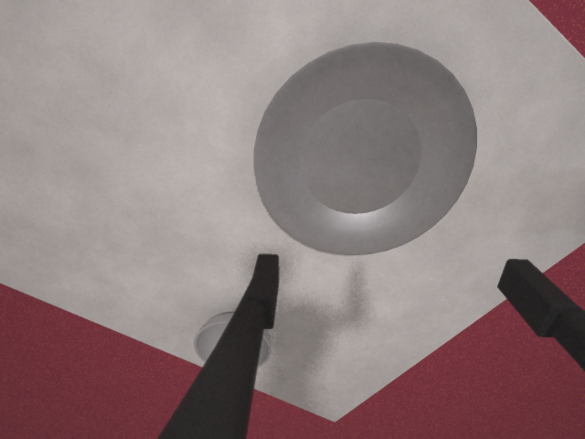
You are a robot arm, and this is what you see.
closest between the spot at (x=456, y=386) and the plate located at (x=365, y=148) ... the plate located at (x=365, y=148)
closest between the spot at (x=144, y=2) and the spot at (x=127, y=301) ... the spot at (x=144, y=2)
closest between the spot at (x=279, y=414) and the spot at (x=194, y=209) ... the spot at (x=194, y=209)
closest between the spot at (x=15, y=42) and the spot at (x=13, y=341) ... the spot at (x=15, y=42)
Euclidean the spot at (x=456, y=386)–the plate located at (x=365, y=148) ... 205.3 centimetres
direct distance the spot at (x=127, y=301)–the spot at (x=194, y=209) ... 16.9 centimetres
